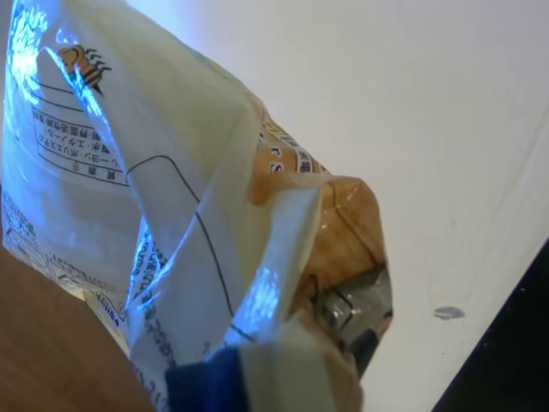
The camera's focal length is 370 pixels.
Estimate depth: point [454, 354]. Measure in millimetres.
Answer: 303 millimetres.
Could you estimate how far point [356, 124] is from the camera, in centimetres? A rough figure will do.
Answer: Approximately 19 centimetres.
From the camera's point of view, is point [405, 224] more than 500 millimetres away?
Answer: No
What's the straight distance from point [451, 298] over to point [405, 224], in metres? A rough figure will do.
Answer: Estimated: 0.07 metres.
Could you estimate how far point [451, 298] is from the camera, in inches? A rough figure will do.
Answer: Its depth is about 10 inches.
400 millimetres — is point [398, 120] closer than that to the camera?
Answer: Yes
